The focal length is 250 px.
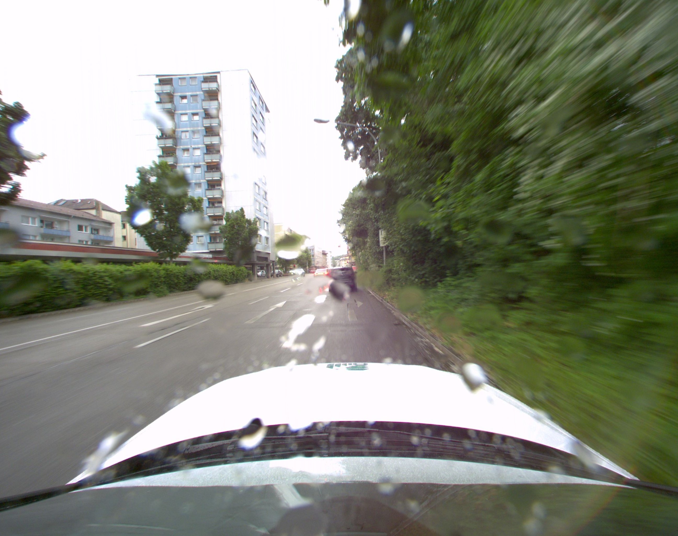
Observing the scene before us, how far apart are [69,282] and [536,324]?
18.5 m

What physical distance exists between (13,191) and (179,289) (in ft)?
37.7

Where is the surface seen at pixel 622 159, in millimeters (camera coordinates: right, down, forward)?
(2006, -761, 1829)

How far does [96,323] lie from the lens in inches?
313

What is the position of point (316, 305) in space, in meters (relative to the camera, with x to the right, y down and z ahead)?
(-1.13, 1.57, 10.51)

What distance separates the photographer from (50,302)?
467 inches

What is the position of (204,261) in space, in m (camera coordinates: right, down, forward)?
(-16.33, -0.58, 29.80)

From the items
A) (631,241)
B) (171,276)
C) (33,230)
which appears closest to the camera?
(631,241)

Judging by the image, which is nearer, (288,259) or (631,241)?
(631,241)

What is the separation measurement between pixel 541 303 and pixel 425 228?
8.44 feet

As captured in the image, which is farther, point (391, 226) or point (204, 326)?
point (391, 226)

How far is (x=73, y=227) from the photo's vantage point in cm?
4449

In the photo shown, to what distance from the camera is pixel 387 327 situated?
21.4 feet

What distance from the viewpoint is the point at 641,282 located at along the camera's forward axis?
222cm

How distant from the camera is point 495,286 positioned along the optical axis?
12.6 ft

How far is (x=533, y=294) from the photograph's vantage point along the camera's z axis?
3.06 meters

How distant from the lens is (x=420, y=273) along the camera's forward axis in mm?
8069

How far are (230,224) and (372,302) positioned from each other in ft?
94.4

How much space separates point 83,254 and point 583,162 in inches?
911

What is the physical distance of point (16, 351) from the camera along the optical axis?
209 inches

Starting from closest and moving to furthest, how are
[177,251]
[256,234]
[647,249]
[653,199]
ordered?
[653,199] → [647,249] → [177,251] → [256,234]

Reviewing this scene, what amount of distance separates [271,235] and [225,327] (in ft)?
144

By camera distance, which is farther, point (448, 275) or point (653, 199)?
point (448, 275)
